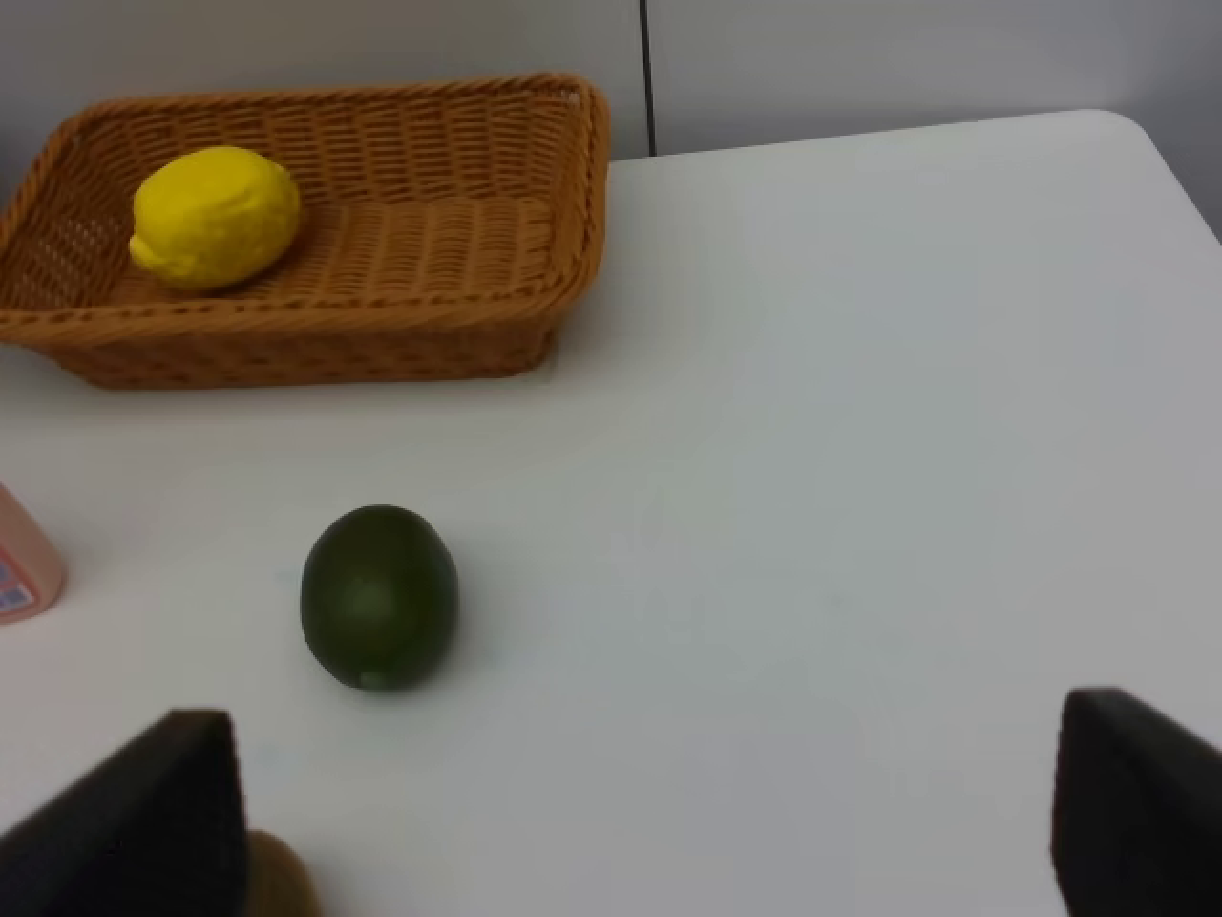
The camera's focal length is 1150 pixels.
1. how far away is the green avocado at x=379, y=595 from the camera in this shot
40.9 cm
2. How much jaw opening does the green avocado at x=379, y=595 require?
5.7 cm
